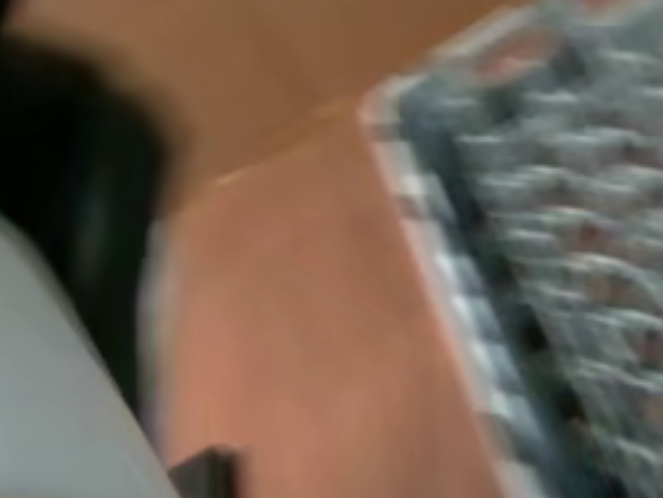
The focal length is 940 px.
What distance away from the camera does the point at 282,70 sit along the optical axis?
900 millimetres

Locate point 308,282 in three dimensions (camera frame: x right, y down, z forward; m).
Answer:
(-0.017, 0.026, 0.772)

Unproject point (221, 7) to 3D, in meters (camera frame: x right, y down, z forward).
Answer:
(-0.100, -0.222, 0.855)

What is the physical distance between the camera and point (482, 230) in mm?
661

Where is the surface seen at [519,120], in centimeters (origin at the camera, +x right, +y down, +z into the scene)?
(14.6, -10.0, 71.4)

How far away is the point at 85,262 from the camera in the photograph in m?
0.157

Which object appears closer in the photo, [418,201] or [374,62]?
[418,201]

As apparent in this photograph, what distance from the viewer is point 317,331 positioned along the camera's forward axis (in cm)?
72.2

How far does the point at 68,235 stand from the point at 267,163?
783 millimetres

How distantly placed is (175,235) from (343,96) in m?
0.216

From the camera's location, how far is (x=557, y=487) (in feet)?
1.467

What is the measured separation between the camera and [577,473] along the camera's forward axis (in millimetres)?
494

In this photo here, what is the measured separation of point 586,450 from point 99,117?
398 millimetres

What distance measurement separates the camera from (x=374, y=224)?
773 millimetres

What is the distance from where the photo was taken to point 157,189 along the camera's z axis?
0.171 m

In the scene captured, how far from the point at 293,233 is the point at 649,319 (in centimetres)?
37.2

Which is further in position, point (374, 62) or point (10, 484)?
point (374, 62)

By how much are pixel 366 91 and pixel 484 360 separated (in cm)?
49.8

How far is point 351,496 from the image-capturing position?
0.597m

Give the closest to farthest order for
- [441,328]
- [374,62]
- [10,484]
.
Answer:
[10,484]
[441,328]
[374,62]

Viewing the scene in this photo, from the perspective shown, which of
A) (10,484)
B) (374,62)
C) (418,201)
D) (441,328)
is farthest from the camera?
(374,62)

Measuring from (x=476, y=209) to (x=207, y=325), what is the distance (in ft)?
0.866
